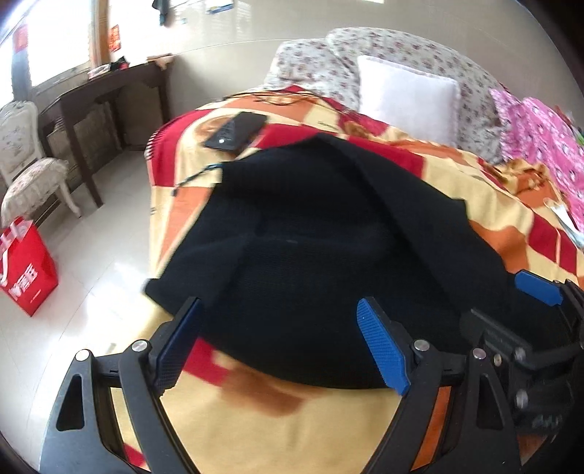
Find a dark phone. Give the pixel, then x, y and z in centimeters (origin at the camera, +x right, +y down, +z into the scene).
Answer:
(235, 131), at (-8.9, -21.4, 41.0)

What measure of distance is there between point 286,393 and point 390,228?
0.164 m

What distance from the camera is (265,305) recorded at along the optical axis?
149 millimetres

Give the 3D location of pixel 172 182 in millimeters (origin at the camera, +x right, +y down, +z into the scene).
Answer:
(-237, -124, 446)

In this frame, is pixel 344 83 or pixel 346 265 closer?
pixel 346 265

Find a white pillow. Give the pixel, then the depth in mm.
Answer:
[405, 98], 553 mm

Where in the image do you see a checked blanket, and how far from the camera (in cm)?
[292, 419], 10.8 cm

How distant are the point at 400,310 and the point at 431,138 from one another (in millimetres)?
688

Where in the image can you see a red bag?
[27,269]

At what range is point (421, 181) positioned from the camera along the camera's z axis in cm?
19.7

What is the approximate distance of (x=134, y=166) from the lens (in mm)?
1469

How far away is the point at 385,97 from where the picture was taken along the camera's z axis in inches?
22.80

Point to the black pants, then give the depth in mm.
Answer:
[321,248], 180 mm

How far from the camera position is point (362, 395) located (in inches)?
4.58

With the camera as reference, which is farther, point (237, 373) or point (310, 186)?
point (310, 186)

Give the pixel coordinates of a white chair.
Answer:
(26,164)

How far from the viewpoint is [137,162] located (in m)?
1.515

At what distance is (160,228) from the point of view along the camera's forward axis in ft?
1.448

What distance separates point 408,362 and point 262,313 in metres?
0.101

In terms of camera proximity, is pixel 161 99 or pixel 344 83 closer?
pixel 344 83

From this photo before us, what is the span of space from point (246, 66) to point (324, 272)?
1.399m

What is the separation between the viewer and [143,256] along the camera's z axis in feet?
2.861

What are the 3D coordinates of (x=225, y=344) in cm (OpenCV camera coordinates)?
(-3.5, 6.9, 13.2)
